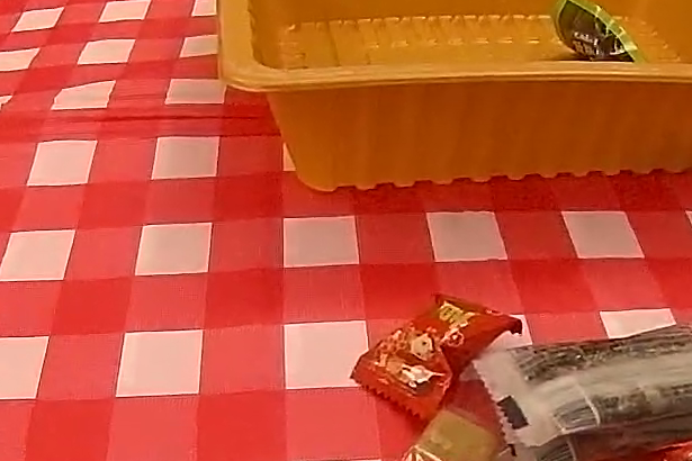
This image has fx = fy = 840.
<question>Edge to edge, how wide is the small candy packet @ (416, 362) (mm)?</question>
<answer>24</answer>
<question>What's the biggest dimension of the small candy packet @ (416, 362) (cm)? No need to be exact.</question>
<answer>4</answer>
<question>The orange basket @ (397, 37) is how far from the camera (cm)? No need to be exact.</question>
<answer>43</answer>
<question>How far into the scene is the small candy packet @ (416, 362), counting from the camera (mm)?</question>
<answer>259</answer>
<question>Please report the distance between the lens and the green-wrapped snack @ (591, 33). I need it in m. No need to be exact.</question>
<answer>0.39</answer>
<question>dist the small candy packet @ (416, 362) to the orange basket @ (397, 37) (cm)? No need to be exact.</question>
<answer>24</answer>
